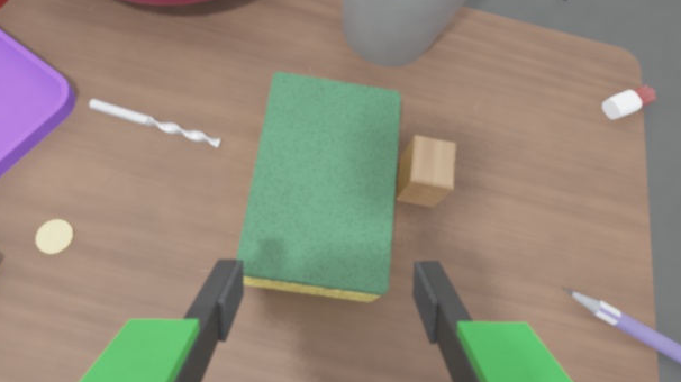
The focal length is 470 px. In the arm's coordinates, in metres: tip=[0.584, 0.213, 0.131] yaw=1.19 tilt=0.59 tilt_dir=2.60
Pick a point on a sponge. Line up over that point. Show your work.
Sponge: at (323, 189)
Spot straight below the gripper: (309, 302)
Error right in the image: about 0.003 m
Error up in the image: about 0.053 m
Image right, in the arm's axes = (cos(yaw), sin(yaw)) = (cos(1.19), sin(1.19)) = (0.372, 0.928)
Image up, in the arm's axes = (-sin(yaw), cos(yaw)) = (-0.928, 0.372)
Move = error right * image right + error up * image up = 0.003 * (0.372, 0.928) + 0.053 * (-0.928, 0.372) = (-0.048, 0.022) m
Goal = tip + move = (0.584, 0.213) + (-0.048, 0.022) = (0.536, 0.235) m
Length of the move = sqrt((-0.048)^2 + 0.022^2) = 0.053 m
Already lined up (within 0.02 m)? 0.053 >= 0.02, so no
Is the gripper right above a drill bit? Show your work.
Drill bit: at (150, 121)
Spot straight below the gripper: (309, 302)
Error right in the image: about -0.098 m
Error up in the image: about 0.101 m
Image right, in the arm's axes = (cos(yaw), sin(yaw)) = (cos(1.19), sin(1.19)) = (0.372, 0.928)
Image up, in the arm's axes = (-sin(yaw), cos(yaw)) = (-0.928, 0.372)
Move = error right * image right + error up * image up = -0.098 * (0.372, 0.928) + 0.101 * (-0.928, 0.372) = (-0.130, -0.053) m
Goal = tip + move = (0.584, 0.213) + (-0.130, -0.053) = (0.454, 0.160) m
Length of the move = sqrt((-0.130)^2 + (-0.053)^2) = 0.140 m
Lined up (within 0.02 m)? 0.140 >= 0.02, so no
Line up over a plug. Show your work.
Plug: at (628, 101)
Spot straight below the gripper: (309, 302)
Error right in the image: about 0.211 m
Error up in the image: about 0.132 m
Image right, in the arm's axes = (cos(yaw), sin(yaw)) = (cos(1.19), sin(1.19)) = (0.372, 0.928)
Image up, in the arm's axes = (-sin(yaw), cos(yaw)) = (-0.928, 0.372)
Move = error right * image right + error up * image up = 0.211 * (0.372, 0.928) + 0.132 * (-0.928, 0.372) = (-0.044, 0.245) m
Goal = tip + move = (0.584, 0.213) + (-0.044, 0.245) = (0.540, 0.458) m
Length of the move = sqrt((-0.044)^2 + 0.245^2) = 0.249 m
Already lined up (within 0.02 m)? 0.249 >= 0.02, so no
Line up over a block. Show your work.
Block: at (426, 171)
Spot straight below the gripper: (309, 302)
Error right in the image: about 0.059 m
Error up in the image: about 0.066 m
Image right, in the arm's axes = (cos(yaw), sin(yaw)) = (cos(1.19), sin(1.19)) = (0.372, 0.928)
Image up, in the arm's axes = (-sin(yaw), cos(yaw)) = (-0.928, 0.372)
Move = error right * image right + error up * image up = 0.059 * (0.372, 0.928) + 0.066 * (-0.928, 0.372) = (-0.039, 0.079) m
Goal = tip + move = (0.584, 0.213) + (-0.039, 0.079) = (0.545, 0.292) m
Length of the move = sqrt((-0.039)^2 + 0.079^2) = 0.088 m
Already lined up (within 0.02 m)? 0.088 >= 0.02, so no
